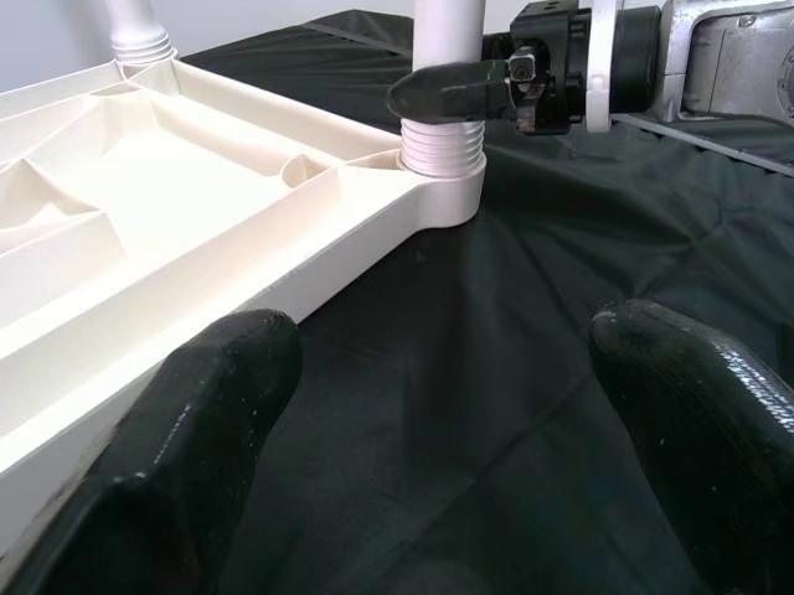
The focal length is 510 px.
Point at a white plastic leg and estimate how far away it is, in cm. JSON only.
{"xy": [139, 37], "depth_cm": 42.2}
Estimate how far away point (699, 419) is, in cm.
6.8
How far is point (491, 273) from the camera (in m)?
0.259
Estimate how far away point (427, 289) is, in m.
0.252
